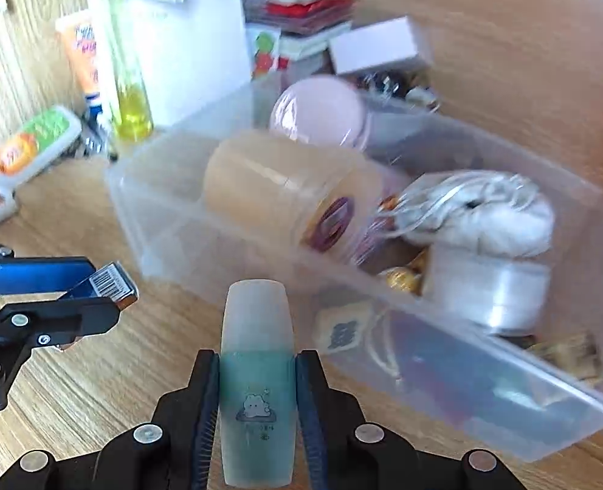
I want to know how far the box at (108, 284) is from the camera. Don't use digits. Six inches
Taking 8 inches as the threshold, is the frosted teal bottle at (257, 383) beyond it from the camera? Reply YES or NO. NO
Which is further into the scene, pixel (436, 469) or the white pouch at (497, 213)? The white pouch at (497, 213)
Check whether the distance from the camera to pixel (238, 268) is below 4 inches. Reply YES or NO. NO
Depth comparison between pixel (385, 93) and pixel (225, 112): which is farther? Pixel (385, 93)
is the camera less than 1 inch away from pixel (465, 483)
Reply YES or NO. NO
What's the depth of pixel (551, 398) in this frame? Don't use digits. Four inches
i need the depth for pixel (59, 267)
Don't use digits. Six inches
